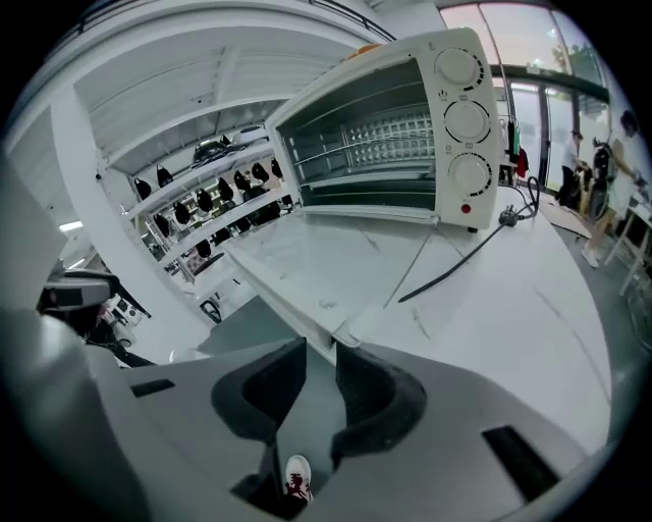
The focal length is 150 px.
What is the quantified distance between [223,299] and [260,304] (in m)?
0.900

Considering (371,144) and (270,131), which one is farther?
(371,144)

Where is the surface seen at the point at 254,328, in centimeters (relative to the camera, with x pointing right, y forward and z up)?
(-54.2, 108.3, -50.7)

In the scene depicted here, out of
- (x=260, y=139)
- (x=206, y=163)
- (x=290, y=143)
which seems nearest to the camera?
(x=290, y=143)

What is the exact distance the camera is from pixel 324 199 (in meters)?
0.372

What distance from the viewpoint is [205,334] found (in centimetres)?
109.6

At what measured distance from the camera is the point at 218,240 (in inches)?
56.85

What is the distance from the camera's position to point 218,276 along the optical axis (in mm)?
1224

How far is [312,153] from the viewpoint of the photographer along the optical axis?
35.9 cm

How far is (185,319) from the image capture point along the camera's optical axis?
942mm

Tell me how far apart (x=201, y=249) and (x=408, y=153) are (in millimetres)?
1895

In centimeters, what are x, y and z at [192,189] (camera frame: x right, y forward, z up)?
(-130.6, 115.5, 73.8)

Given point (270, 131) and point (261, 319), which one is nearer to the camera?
point (270, 131)

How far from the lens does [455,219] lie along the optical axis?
0.160 m

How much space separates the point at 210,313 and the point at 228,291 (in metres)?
0.383

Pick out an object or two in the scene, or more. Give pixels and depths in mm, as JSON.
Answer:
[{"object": "oven", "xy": [387, 134], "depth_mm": 326}, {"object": "door", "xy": [364, 146], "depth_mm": 396}]

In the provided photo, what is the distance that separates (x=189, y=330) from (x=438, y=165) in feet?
5.255

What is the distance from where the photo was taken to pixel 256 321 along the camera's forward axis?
1132mm
